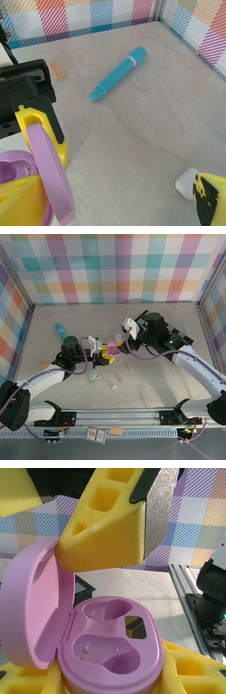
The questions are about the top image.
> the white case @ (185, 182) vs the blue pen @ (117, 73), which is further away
blue pen
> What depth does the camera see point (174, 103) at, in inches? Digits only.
19.2
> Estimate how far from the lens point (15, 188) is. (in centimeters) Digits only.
7.5
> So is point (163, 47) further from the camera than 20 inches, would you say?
Yes
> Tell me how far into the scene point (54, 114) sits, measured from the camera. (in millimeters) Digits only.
139
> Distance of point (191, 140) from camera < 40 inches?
Yes
